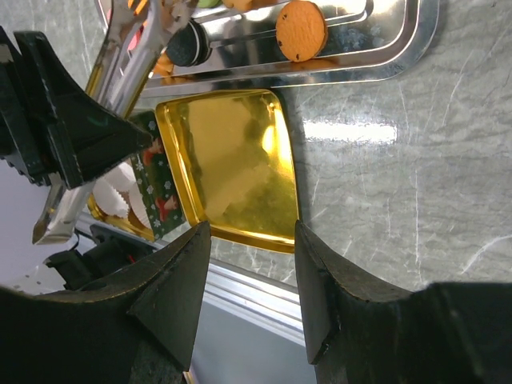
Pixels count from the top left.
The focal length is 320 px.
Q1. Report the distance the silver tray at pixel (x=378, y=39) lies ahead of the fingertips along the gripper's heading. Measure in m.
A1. The silver tray at pixel (x=378, y=39): 0.14m.

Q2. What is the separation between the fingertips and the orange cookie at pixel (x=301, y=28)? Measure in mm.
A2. 172mm from the fingertips.

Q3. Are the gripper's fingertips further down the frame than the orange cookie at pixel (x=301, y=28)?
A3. Yes.

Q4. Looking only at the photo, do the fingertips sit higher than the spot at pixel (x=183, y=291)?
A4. Yes.

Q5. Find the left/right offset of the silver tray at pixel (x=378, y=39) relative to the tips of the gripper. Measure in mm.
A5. Approximately 86mm to the right.

